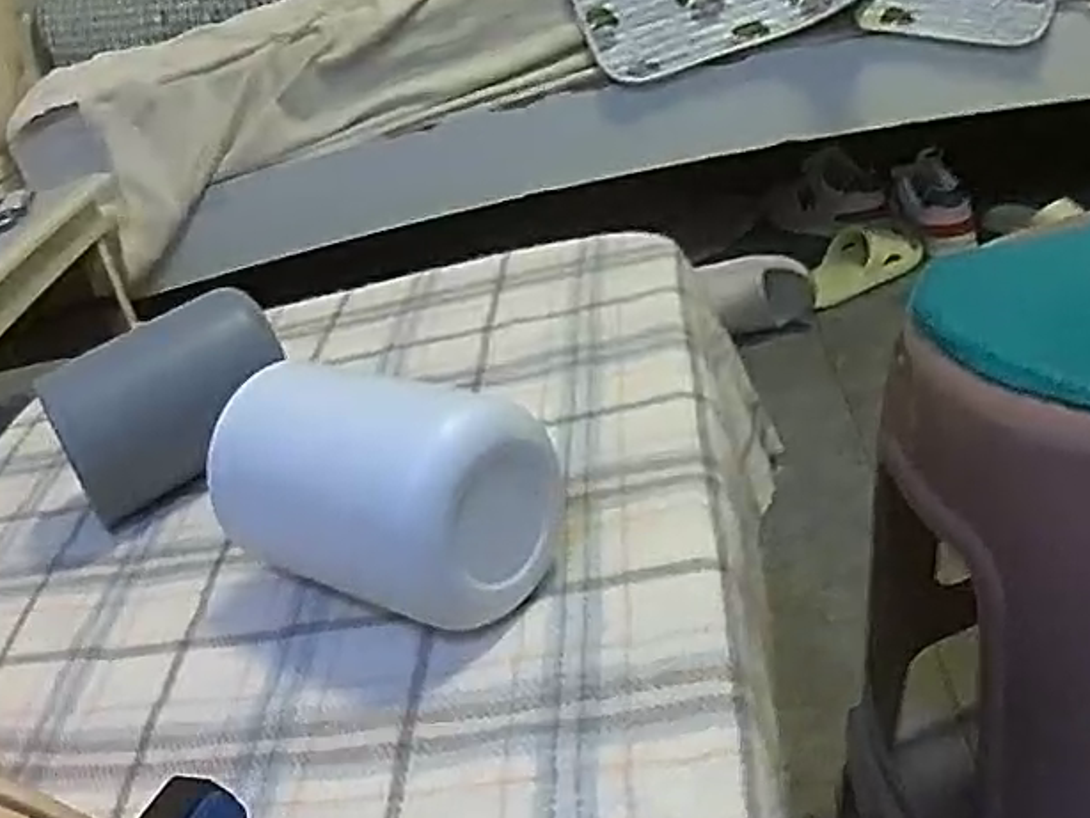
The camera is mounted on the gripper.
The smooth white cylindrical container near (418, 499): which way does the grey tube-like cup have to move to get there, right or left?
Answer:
right
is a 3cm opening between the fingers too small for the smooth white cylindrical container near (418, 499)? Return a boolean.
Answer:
true
